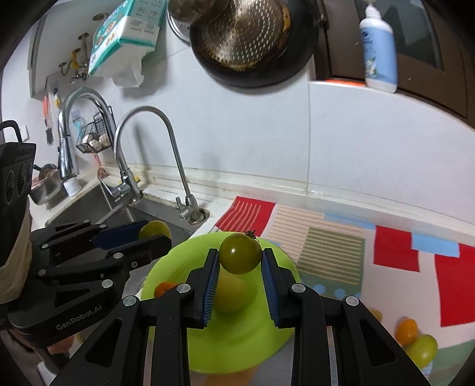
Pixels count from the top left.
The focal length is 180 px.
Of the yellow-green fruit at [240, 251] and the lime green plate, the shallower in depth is the yellow-green fruit.
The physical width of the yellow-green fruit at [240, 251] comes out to 0.03 metres.
